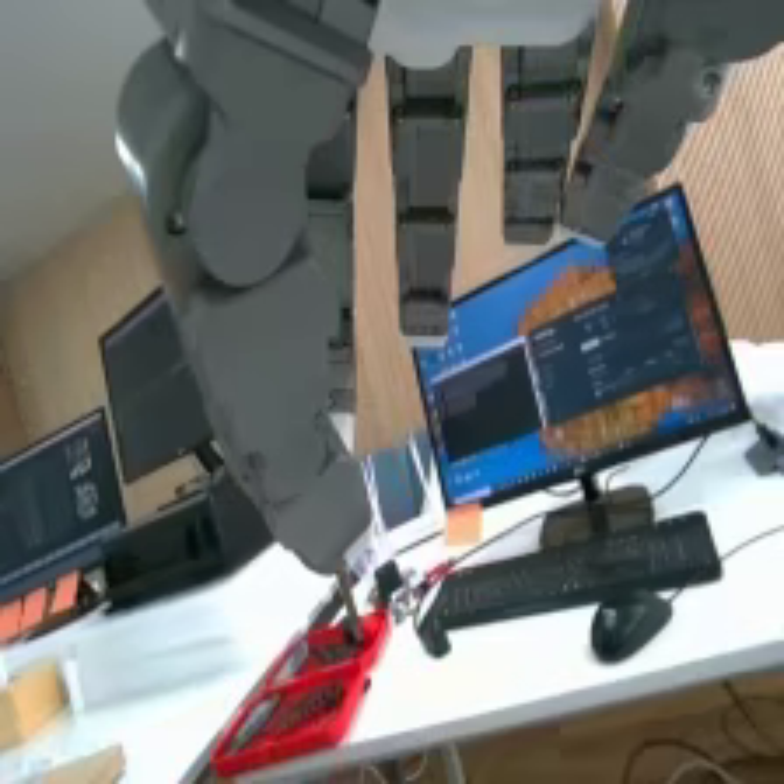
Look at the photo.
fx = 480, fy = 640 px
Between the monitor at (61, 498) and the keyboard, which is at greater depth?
the monitor
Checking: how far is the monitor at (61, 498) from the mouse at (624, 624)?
1450 mm
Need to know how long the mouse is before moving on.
96 mm
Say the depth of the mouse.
554 mm
